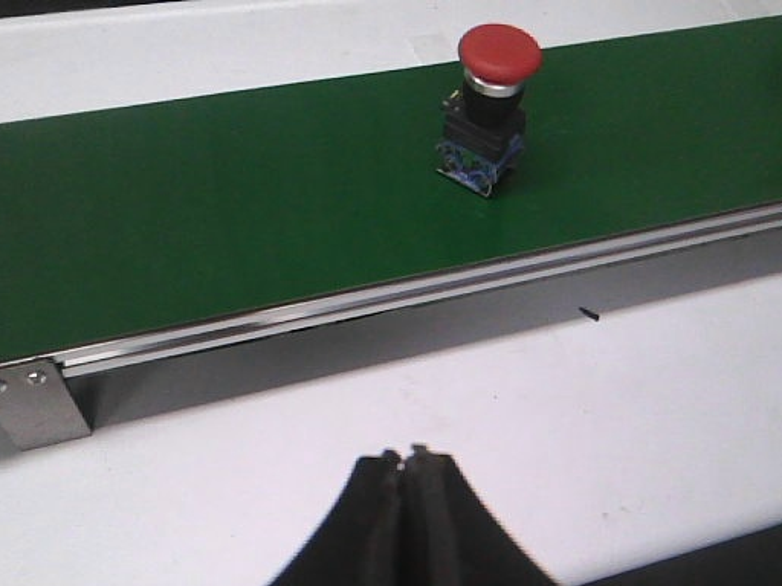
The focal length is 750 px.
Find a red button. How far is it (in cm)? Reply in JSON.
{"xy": [498, 54], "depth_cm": 32.8}
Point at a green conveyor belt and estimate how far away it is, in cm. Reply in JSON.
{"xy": [87, 228], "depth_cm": 35.5}
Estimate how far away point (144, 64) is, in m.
0.530
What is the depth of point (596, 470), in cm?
37.9
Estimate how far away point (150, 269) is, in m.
0.344
